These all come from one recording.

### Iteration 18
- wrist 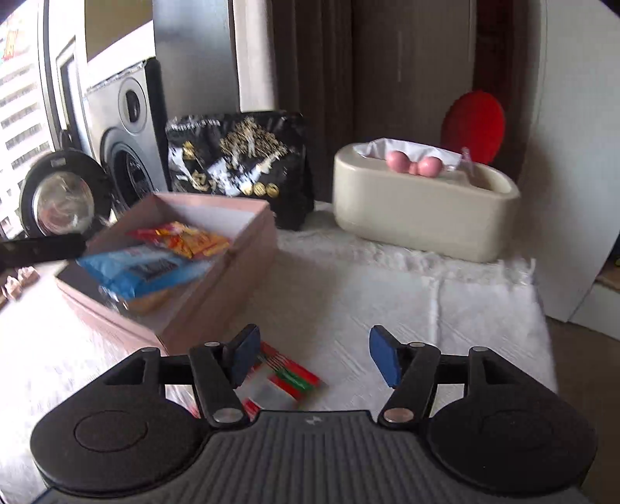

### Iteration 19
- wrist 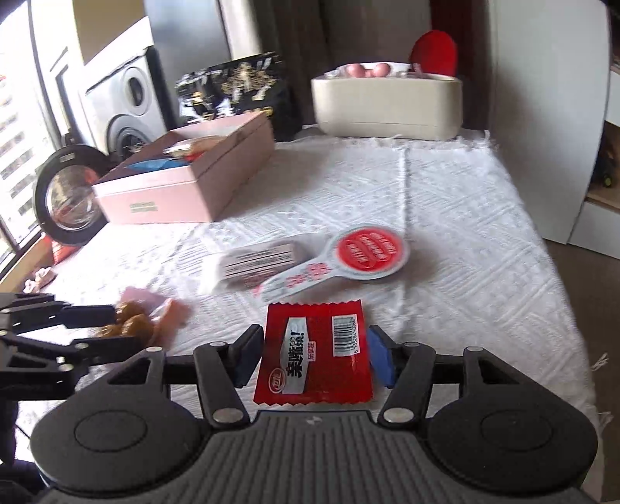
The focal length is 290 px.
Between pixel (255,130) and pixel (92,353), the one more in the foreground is pixel (92,353).
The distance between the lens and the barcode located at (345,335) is 0.142 m.
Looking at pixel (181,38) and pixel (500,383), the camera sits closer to pixel (500,383).
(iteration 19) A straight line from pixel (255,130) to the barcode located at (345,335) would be 0.325 m long.
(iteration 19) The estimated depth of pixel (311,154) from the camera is 0.396 m.
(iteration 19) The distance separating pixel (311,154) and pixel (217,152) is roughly 0.152 m.
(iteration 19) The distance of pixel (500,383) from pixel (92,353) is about 0.202 m.
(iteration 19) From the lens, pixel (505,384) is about 0.064 m away.
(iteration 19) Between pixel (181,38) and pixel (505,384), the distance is 0.905 m.
